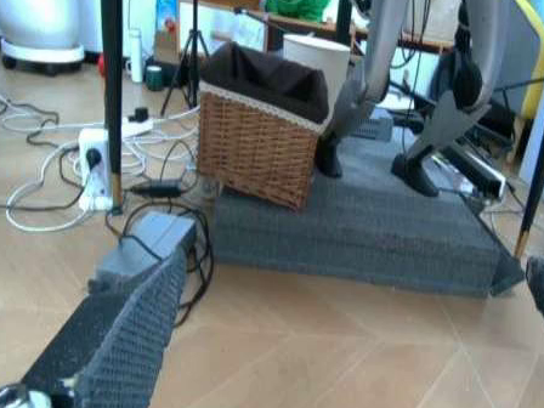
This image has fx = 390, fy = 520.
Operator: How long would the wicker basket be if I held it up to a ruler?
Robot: Approximately 28.9 centimetres.
